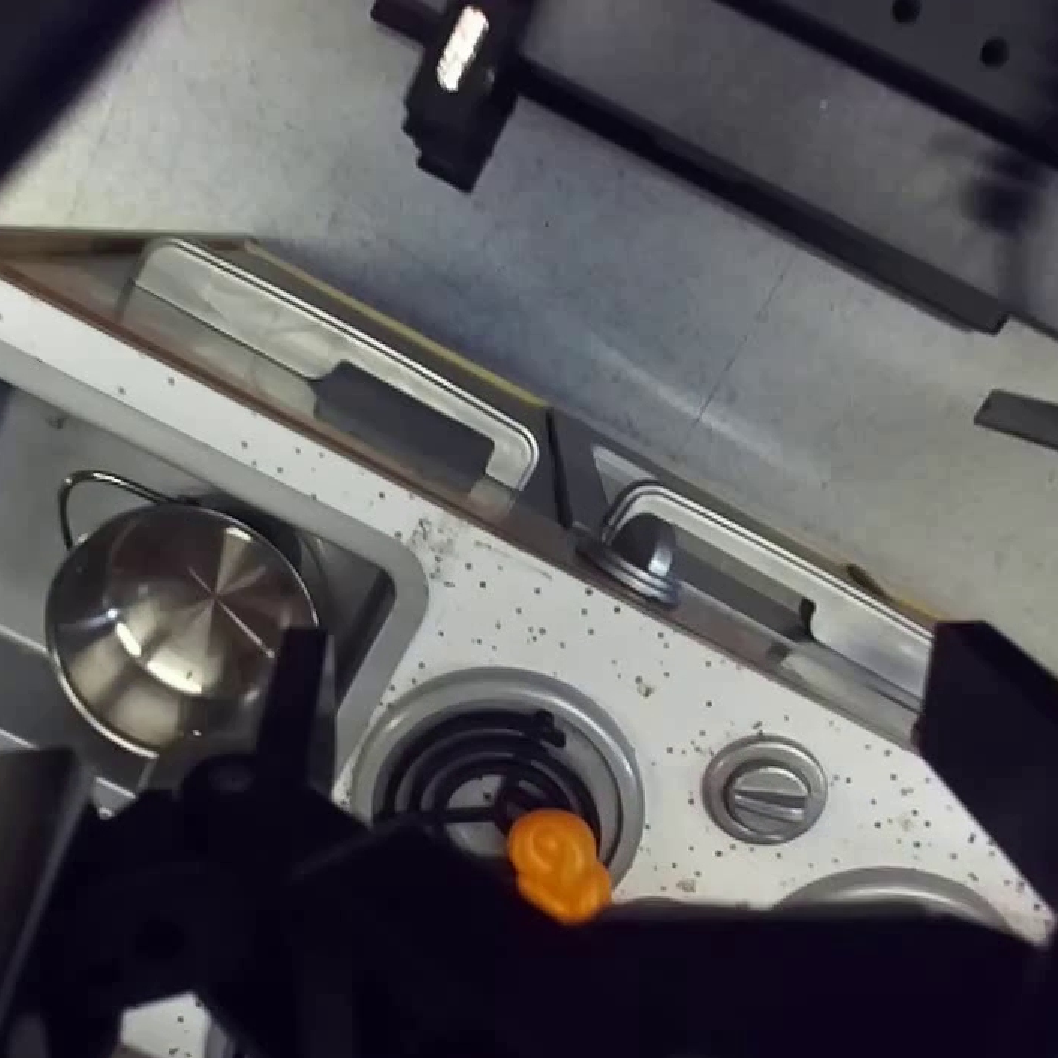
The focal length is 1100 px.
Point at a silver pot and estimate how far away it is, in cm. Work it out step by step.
Pixel: (178, 593)
Edges: (129, 749), (204, 503)
Size in the image = √((204 − 129)² + (749 − 503)²) = 257 px
Physical size ≈ 12.6 cm
Depth = focal length × physical size ÷ size in the image = 1100 × 12.6 ÷ 257 = 53.9 cm
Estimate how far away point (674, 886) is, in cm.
51.5
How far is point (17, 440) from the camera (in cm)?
55.6
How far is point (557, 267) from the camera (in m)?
1.030
